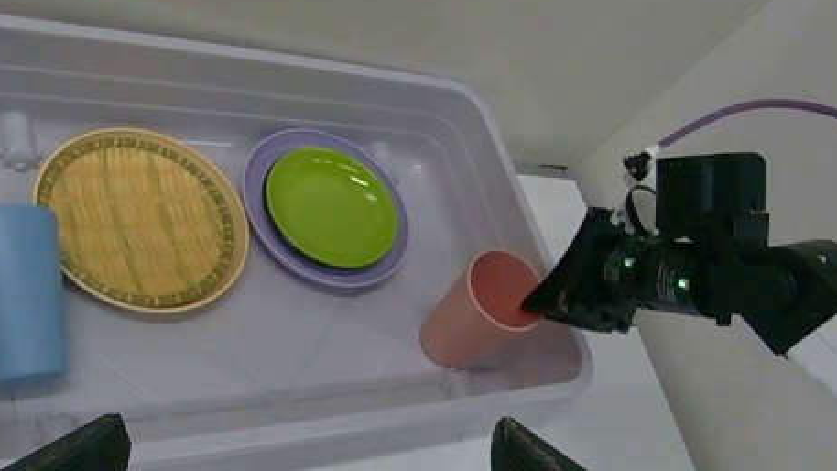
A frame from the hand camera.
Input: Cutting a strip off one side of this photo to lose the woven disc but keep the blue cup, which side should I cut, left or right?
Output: right
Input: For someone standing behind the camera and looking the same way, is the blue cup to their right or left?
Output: left
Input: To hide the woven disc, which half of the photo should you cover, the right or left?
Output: left
